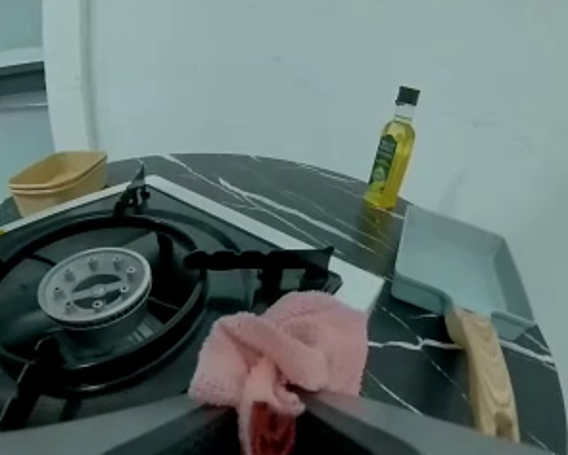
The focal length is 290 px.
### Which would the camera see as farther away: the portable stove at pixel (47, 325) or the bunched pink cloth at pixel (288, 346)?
The portable stove

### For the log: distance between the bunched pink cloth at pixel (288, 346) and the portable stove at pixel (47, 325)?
Roughly 13.1 centimeters

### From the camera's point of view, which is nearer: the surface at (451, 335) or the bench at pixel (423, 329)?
The surface at (451, 335)

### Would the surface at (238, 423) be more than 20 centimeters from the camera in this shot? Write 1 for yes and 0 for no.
0

